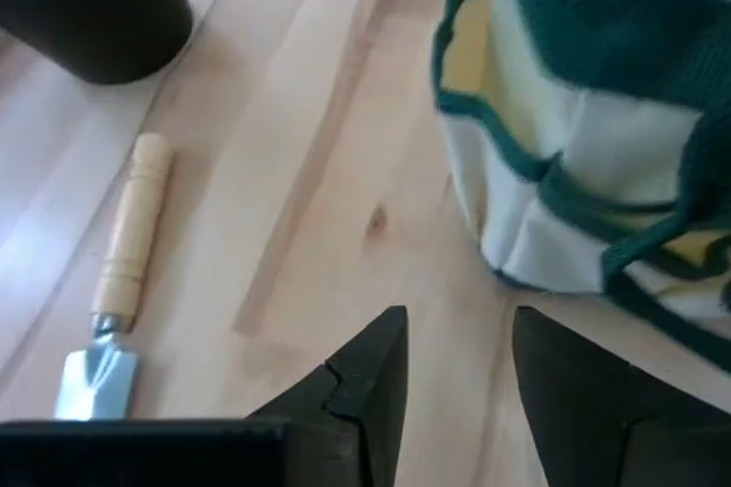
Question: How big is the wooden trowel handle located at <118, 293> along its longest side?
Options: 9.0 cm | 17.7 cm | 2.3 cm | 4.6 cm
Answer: 9.0 cm

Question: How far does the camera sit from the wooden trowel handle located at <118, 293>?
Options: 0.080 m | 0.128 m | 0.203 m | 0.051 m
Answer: 0.203 m

